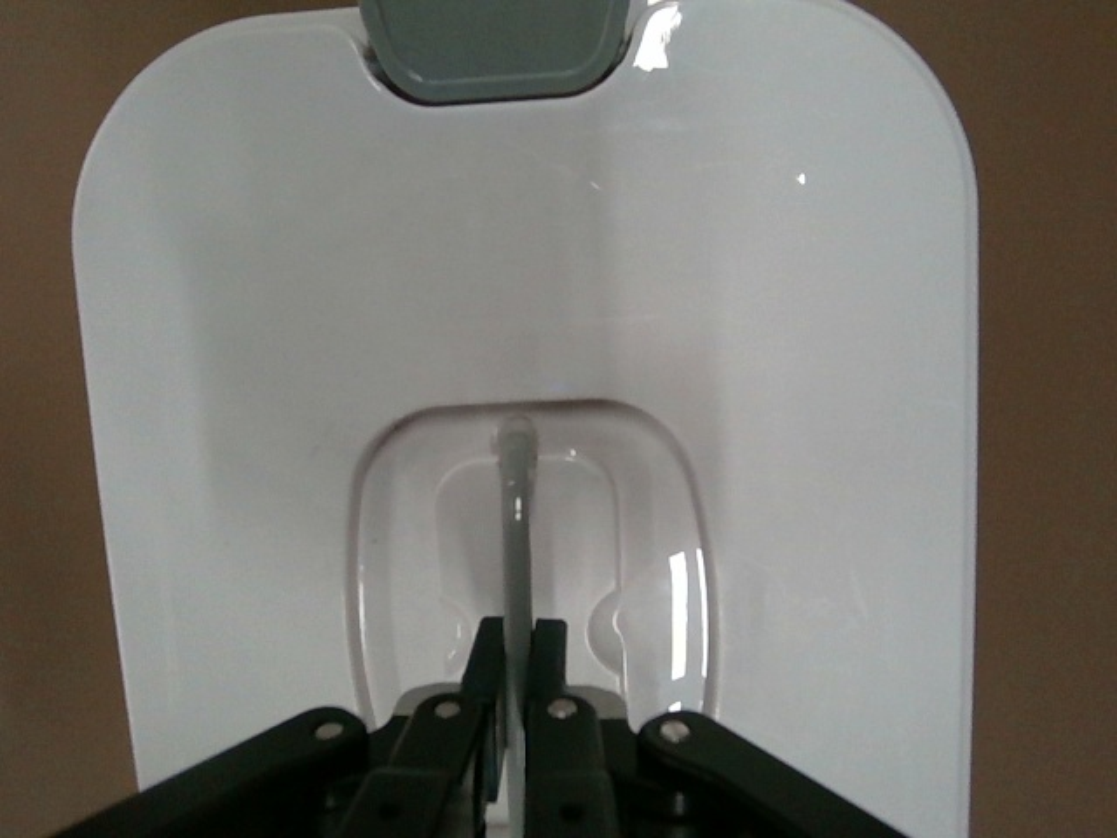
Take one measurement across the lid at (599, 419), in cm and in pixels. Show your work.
Real span ≈ 23.2 cm
Edge pixels: (93, 419), (976, 419)
Apparent span = 976 - 93 = 883 px
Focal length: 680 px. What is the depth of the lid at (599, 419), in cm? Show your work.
Distance from the camera = focal length × real span / apparent span = 680 × 23.2 / 883 = 17.9 cm
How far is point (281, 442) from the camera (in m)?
0.174
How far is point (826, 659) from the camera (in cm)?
17.4
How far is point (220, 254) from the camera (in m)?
0.172
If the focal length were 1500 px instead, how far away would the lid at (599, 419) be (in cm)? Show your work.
Distance from the camera = focal length × real span / apparent span = 1500 × 23.2 / 883 = 39.4 cm
